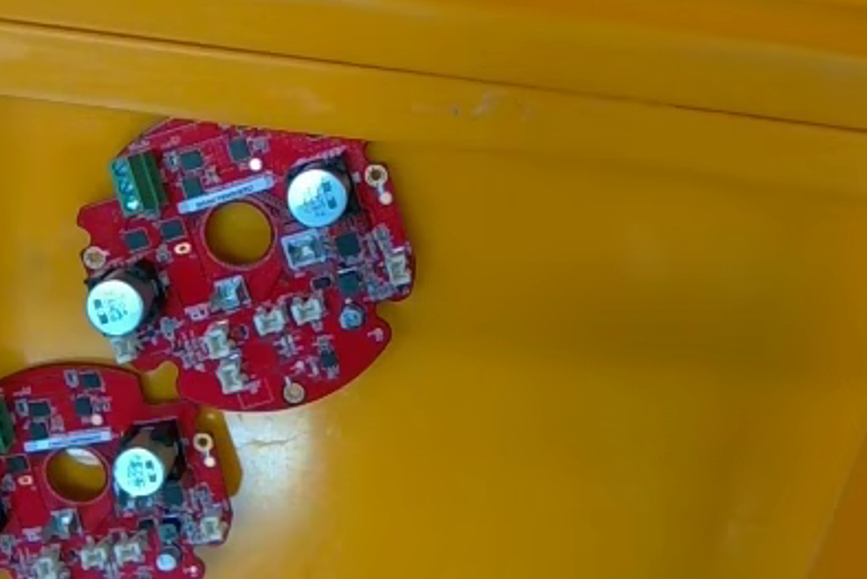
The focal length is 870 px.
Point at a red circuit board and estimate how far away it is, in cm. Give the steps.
Position in the image: (282, 326)
Edge pixels: (85, 254), (410, 281)
Size in the image = √((410 - 85)² + (281 - 254)²) = 326 px
Actual size ≈ 9.5 cm
Distance = focal length · actual size / size in the image = 870 · 9.5 / 326 = 25.4 cm
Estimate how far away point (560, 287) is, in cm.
26.3
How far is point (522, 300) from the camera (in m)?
0.264
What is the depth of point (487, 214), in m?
0.253
